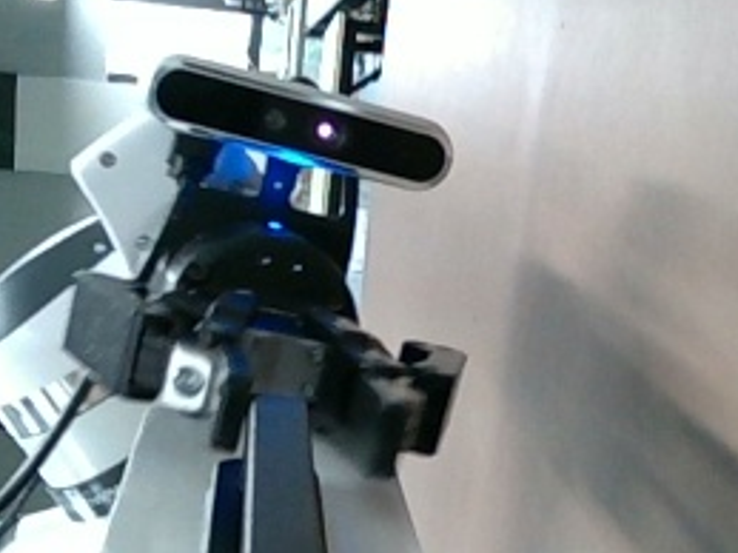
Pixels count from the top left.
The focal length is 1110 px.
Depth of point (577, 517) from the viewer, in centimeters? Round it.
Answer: 50 centimeters
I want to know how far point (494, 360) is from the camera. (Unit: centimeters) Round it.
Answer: 68 centimeters
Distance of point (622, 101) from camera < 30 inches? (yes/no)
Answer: Yes
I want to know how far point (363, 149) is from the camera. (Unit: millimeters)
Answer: 359 millimeters
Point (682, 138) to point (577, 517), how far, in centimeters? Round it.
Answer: 18 centimeters
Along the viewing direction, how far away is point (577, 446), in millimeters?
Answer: 507 millimeters
